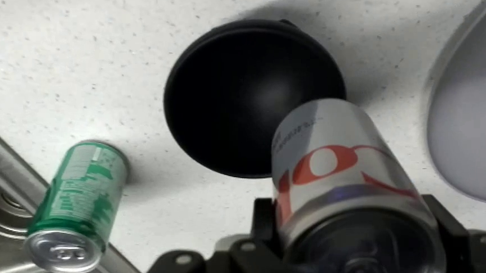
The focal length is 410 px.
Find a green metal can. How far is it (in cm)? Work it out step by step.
Pixel: (83, 194)
Endpoints: (51, 272), (111, 145)
Apparent span = √((111 - 51)² + (272 - 145)²) = 140 px
Physical span ≈ 11.4 cm
Depth = focal length × physical span / apparent span = 410 × 11.4 / 140 = 33.4 cm
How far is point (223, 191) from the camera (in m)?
0.414
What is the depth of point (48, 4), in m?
0.282
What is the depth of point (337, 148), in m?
0.161
